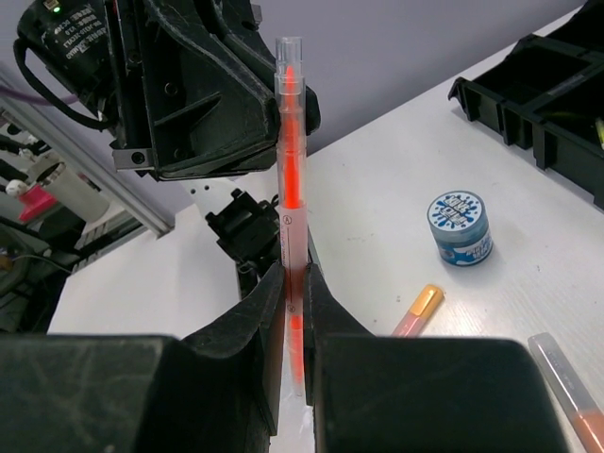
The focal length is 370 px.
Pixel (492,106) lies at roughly 52.5 centimeters from the camera.
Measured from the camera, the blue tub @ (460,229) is 40.6 centimeters away.
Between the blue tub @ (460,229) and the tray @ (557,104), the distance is 22.1 centimeters.
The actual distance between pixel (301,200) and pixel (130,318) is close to 67.1 centimeters.
